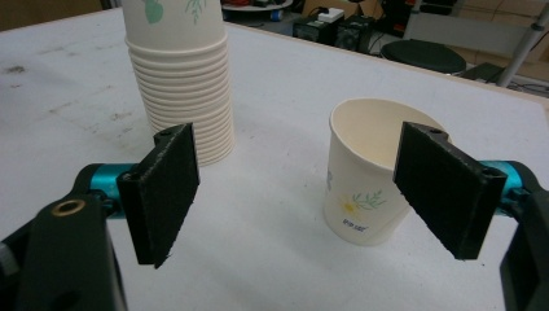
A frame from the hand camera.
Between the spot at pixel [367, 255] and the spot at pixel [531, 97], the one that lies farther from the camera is the spot at pixel [531, 97].
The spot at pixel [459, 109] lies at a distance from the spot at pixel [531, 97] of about 12 centimeters.
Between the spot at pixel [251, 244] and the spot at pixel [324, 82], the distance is 26 centimeters.
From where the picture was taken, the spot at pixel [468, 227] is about 7 centimeters away.
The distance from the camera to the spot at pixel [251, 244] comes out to 19 centimeters.
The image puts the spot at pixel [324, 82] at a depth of 38 centimeters.
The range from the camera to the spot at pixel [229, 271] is 18 centimeters.
